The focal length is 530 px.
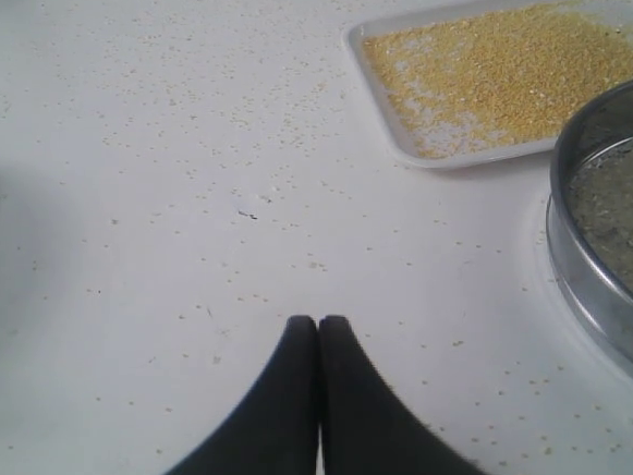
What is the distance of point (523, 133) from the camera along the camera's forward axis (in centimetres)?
33.8

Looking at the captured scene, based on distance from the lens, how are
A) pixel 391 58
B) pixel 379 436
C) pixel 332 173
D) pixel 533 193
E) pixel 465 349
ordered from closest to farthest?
1. pixel 379 436
2. pixel 465 349
3. pixel 533 193
4. pixel 332 173
5. pixel 391 58

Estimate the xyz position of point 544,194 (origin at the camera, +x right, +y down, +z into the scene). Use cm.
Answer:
(12.9, -2.5, 30.7)

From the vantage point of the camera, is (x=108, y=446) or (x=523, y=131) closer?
(x=108, y=446)

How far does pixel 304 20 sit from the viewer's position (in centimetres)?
47.4

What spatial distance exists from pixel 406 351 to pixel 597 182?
0.146 meters

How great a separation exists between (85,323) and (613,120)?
0.304 metres

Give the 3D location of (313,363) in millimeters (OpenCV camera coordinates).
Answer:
(-1, 22, 94)

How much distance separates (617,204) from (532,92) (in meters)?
0.112

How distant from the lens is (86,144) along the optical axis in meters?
0.380

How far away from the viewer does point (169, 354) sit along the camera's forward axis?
26.1 centimetres

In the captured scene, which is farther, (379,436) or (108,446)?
(108,446)

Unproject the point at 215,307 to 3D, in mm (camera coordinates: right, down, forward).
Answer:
(-52, 36, 276)

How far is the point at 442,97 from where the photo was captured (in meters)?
0.370

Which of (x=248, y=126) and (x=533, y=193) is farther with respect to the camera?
(x=248, y=126)

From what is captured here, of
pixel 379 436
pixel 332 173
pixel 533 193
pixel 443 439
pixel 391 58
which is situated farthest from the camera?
pixel 391 58

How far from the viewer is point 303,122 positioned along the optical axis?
1.224 ft

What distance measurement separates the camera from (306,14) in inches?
18.98

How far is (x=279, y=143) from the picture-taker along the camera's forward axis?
360mm

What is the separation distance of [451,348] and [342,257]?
74 millimetres

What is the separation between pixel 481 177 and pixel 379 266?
0.295 feet

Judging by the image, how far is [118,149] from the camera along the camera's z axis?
0.372 metres
